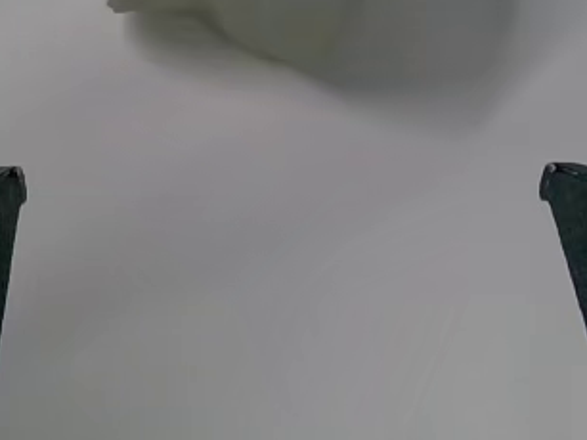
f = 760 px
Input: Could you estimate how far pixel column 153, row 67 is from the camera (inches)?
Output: Maybe 12.4 in.
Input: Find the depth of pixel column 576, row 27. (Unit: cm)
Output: Close to 38.4 cm.
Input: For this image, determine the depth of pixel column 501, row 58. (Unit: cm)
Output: About 36.1 cm.
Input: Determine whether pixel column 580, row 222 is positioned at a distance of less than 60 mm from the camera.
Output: No
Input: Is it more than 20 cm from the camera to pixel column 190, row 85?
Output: Yes
